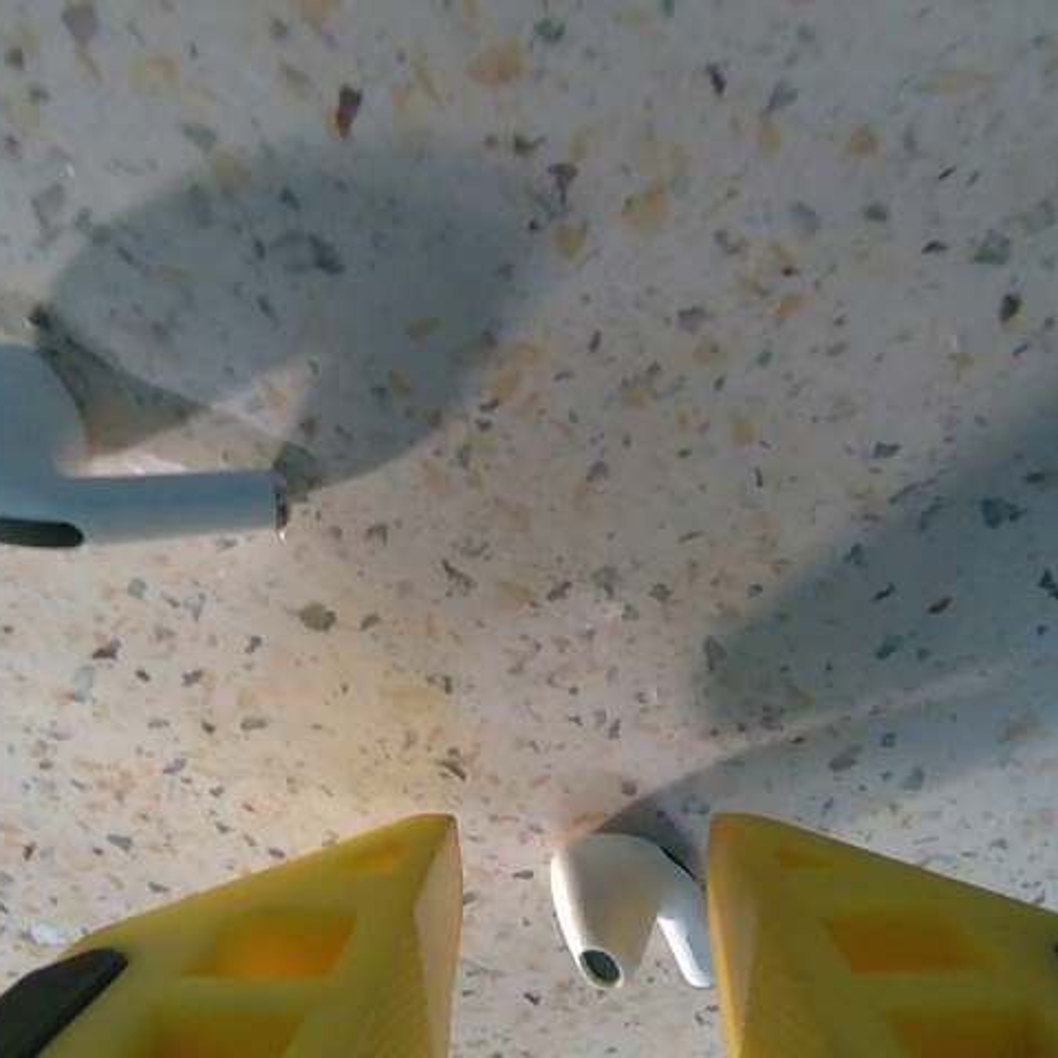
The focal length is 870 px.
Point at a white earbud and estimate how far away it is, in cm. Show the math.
Location: (616, 882)
Edges: (630, 835), (633, 969)
Size in pixels = sqrt((633 - 630)^2 + (969 - 835)^2) = 134 px
Physical size: about 1.5 cm
Depth = focal length * physical size / size in pixels = 870 * 1.5 / 134 = 9.7 cm
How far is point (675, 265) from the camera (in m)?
0.07
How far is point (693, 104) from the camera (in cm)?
6.9
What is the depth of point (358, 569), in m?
0.09
